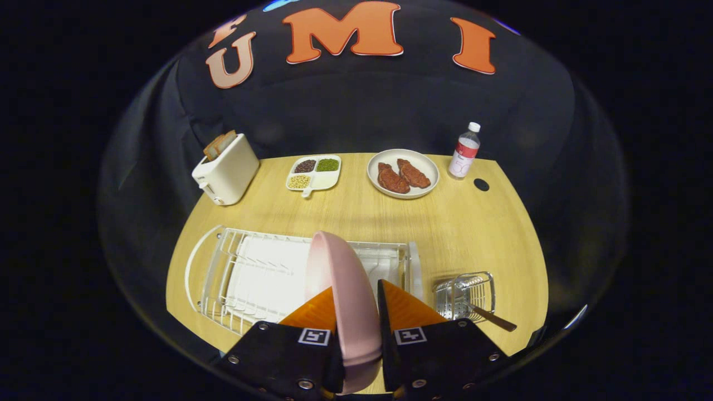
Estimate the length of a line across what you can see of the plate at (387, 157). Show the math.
Actual size ≈ 19.2 cm
Edges: (367, 173), (439, 173)
Size in the image = 439 − 367 = 72 px
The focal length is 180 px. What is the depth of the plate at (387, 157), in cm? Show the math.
Depth = focal length × actual size ÷ size in the image = 180 × 19.2 ÷ 72 = 48.0 cm
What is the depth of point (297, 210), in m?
0.42
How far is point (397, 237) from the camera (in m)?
0.36
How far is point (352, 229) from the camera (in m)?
0.38
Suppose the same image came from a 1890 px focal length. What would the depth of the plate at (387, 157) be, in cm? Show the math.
Depth = focal length × actual size ÷ size in the image = 1890 × 19.2 ÷ 72 = 504.0 cm
